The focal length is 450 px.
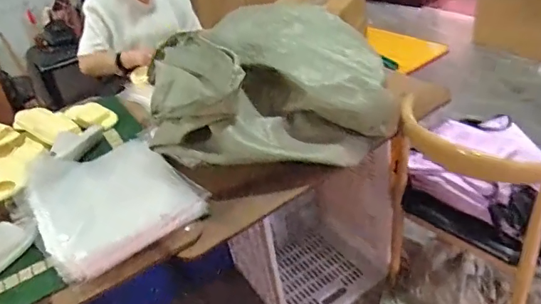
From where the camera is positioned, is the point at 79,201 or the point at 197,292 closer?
the point at 79,201

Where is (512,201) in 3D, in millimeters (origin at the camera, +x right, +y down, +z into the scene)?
(604, 123, 1096)

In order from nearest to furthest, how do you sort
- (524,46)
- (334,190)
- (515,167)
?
(515,167)
(334,190)
(524,46)

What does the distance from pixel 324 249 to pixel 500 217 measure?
0.707 meters

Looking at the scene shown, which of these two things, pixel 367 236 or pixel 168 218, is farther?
pixel 367 236

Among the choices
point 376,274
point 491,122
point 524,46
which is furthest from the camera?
point 524,46

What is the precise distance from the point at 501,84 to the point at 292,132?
162.6 centimetres

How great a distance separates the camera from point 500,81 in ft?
7.546

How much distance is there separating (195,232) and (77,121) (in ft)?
2.063

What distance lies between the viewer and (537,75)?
2170 millimetres

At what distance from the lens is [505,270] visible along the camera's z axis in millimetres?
1364

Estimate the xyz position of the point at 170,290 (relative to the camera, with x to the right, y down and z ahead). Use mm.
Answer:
(-350, 485, 1579)

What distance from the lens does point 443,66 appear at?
246.7 centimetres

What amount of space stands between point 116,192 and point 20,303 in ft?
1.003

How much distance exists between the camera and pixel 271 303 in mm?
1488

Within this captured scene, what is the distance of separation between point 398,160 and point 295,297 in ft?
2.016

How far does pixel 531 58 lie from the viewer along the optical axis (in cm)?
225.3

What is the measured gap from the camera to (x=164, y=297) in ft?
5.139

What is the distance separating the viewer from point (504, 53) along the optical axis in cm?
231.5

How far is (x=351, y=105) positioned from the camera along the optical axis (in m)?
1.077

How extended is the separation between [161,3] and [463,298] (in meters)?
1.467

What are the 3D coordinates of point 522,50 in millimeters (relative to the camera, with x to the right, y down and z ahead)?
(1323, -533, 2312)

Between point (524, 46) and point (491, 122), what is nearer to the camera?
point (491, 122)
